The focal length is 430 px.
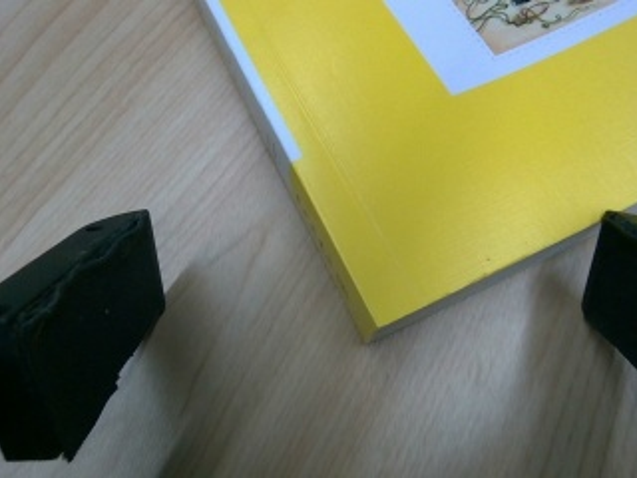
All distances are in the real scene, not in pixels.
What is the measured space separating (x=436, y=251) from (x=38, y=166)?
101mm

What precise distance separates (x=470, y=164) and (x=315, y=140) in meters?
0.03

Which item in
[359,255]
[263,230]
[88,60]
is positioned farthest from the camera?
[88,60]

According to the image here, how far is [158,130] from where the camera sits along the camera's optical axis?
11.6 centimetres

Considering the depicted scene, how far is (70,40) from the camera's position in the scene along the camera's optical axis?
12.9 cm

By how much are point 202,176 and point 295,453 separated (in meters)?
0.07

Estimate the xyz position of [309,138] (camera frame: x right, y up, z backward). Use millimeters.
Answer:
(-2, 20, -88)

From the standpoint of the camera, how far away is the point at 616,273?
2.91 inches

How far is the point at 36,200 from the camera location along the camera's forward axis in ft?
0.36

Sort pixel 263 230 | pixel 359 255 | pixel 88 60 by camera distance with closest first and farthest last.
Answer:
pixel 359 255 < pixel 263 230 < pixel 88 60

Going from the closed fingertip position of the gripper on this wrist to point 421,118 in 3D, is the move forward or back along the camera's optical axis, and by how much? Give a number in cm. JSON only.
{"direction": "back", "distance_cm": 1.8}

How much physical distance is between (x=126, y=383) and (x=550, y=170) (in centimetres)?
9.8

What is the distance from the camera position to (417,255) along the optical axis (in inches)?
3.10

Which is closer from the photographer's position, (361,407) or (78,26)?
(361,407)

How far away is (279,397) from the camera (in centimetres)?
9.1

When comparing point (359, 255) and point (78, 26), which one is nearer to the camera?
point (359, 255)

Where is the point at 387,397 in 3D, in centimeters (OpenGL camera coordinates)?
(1.5, -3.3, -9.0)

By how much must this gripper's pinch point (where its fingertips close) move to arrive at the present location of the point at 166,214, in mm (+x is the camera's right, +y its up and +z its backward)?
(-48, 2, 0)

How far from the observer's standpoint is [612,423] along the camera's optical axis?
0.08 metres

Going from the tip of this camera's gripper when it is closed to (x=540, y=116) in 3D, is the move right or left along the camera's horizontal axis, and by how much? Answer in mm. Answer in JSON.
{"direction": "right", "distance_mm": 36}

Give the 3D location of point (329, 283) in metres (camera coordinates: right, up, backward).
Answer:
(0.003, -0.010, -0.100)

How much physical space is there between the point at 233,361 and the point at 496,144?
0.07 metres

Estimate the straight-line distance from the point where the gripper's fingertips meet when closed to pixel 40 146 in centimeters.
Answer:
8.5

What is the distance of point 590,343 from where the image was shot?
0.295 ft

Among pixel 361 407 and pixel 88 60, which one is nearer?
pixel 361 407

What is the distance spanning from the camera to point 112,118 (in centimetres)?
11.8

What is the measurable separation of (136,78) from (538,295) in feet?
0.39
